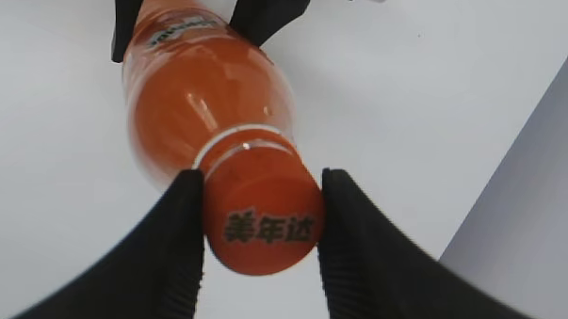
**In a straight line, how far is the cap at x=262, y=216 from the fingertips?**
approx. 1.7 centimeters

